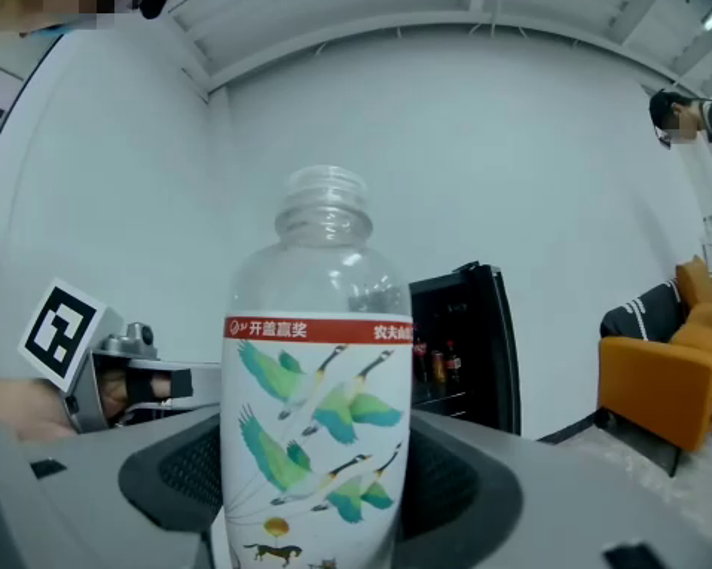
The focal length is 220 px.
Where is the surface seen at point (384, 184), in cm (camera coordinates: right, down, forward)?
(14.8, -48.8, 106.9)

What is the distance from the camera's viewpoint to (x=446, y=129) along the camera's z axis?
1.069 metres

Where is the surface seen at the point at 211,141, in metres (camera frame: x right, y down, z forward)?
(-0.866, -0.917, 1.094)

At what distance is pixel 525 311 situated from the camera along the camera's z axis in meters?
0.983

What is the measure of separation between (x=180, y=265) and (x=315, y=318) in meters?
0.972

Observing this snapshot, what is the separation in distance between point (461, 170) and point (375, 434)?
1284mm

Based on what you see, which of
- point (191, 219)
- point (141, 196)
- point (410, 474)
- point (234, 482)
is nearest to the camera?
point (234, 482)

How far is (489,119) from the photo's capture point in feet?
3.470

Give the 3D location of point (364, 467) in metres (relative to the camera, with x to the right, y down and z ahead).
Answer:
(0.005, 0.061, 0.063)

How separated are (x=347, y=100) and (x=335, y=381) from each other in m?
1.529

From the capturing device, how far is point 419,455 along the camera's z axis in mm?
77

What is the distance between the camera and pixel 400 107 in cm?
109.3

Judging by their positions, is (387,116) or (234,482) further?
(387,116)

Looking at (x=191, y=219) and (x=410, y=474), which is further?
(x=191, y=219)

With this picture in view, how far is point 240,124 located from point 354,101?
726 millimetres

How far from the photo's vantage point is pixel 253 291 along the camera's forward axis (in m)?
0.078

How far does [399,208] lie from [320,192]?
104.4 cm

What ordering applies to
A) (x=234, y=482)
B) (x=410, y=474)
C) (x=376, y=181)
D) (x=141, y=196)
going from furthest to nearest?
(x=376, y=181)
(x=141, y=196)
(x=410, y=474)
(x=234, y=482)

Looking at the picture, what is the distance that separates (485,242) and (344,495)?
1.177m

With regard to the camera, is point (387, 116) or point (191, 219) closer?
point (191, 219)

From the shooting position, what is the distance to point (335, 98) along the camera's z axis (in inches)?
44.21

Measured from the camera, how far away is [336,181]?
95 mm

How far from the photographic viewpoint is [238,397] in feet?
0.215
